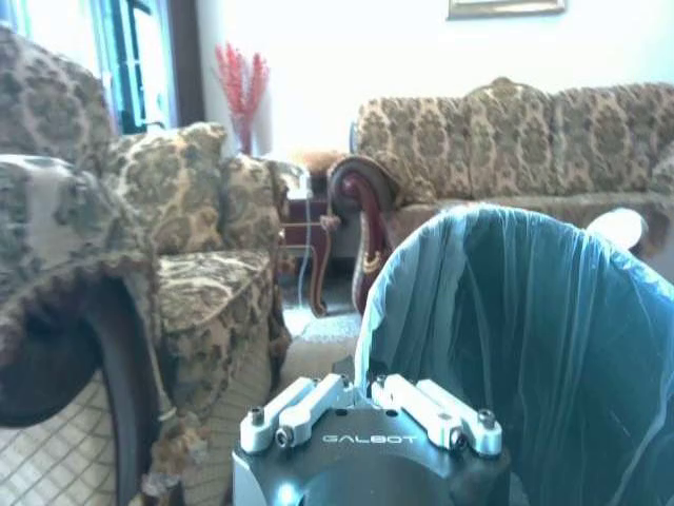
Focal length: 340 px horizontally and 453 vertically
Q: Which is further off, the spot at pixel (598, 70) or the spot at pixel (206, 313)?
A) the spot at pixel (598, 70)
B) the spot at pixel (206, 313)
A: A
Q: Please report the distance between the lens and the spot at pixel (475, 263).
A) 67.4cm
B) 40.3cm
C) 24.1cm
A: C
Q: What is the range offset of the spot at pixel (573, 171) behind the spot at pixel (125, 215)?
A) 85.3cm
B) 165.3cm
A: B
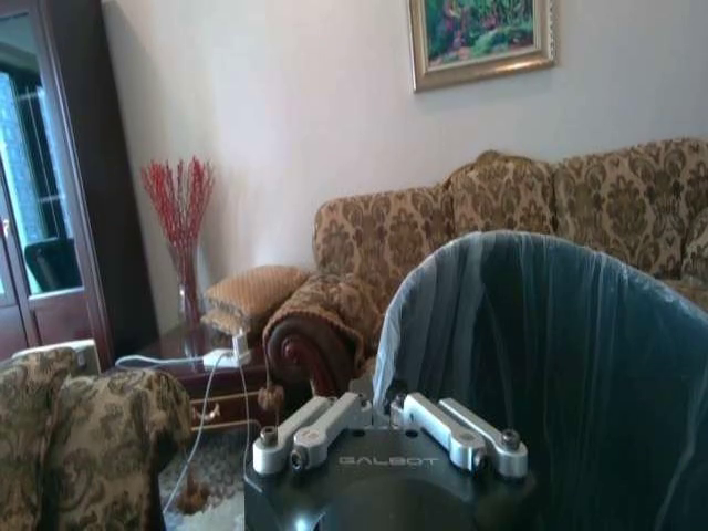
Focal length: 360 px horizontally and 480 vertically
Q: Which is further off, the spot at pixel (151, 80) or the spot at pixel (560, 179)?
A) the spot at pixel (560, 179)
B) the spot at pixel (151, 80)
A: B
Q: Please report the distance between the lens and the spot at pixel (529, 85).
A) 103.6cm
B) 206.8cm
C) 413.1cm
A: B
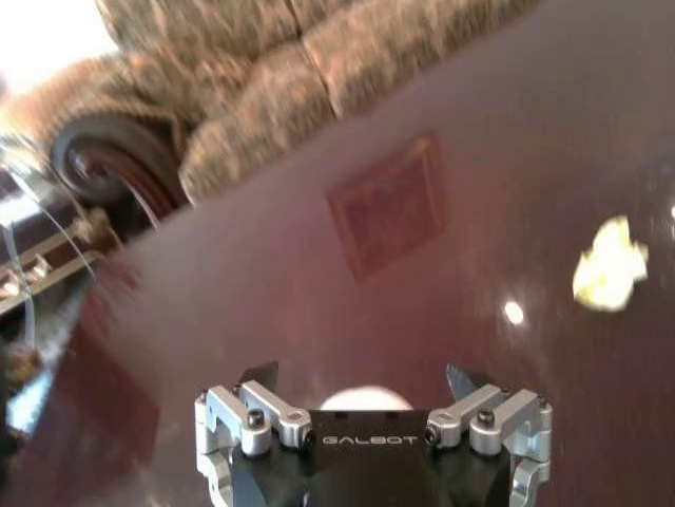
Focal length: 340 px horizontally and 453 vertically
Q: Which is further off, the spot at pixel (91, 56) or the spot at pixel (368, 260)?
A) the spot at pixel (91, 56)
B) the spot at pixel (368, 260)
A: A
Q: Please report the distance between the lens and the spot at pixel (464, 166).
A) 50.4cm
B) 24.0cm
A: A
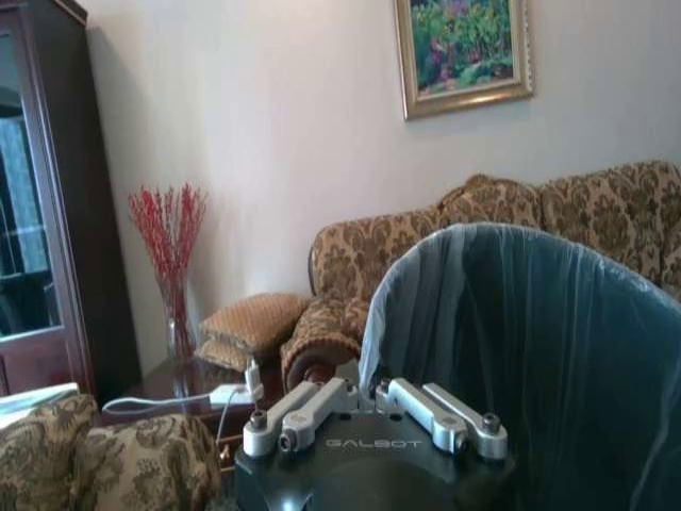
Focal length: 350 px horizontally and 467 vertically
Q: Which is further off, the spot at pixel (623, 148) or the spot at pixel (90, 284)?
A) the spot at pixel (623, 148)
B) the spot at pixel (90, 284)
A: A
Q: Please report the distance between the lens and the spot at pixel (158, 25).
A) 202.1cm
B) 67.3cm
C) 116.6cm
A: A
